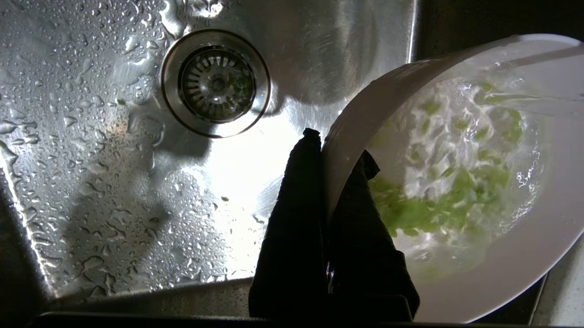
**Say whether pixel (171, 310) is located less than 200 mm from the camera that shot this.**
no

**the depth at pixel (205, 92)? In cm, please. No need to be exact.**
34 cm

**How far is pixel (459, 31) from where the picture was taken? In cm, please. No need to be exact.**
28 cm

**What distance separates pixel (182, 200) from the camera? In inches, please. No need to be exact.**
15 in

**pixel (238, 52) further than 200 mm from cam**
yes

